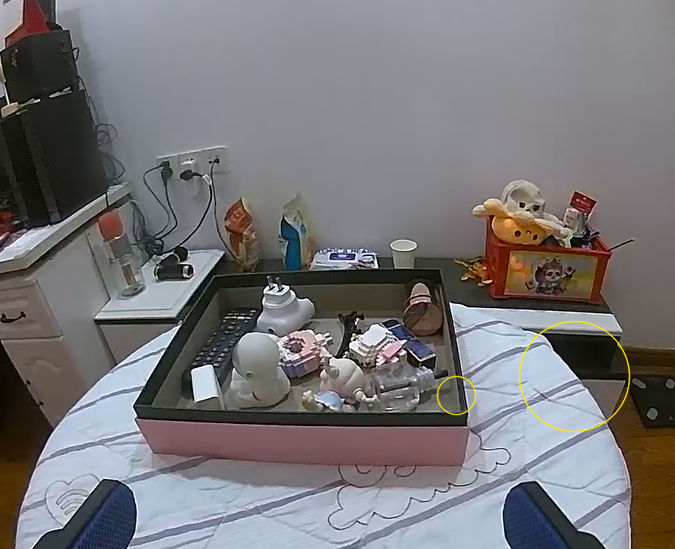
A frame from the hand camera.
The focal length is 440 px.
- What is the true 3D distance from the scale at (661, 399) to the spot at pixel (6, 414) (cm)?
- 260.6 cm
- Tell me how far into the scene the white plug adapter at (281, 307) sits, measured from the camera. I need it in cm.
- 48.1 cm
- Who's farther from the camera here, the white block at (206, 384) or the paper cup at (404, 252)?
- The paper cup
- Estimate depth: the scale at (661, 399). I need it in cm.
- 120.6 cm
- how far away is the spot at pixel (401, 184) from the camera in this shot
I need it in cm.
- 128.1 cm
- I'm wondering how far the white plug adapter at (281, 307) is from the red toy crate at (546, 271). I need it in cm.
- 84.3 cm
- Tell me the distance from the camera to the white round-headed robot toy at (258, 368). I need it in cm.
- 37.9 cm
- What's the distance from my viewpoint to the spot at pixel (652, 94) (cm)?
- 99.9 cm
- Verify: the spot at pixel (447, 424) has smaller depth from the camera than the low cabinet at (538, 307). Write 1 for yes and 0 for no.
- 1
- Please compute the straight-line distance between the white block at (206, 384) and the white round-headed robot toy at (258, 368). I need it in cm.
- 5.3 cm
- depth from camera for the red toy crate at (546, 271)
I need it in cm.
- 106.4 cm
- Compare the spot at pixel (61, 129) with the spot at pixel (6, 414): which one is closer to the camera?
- The spot at pixel (61, 129)
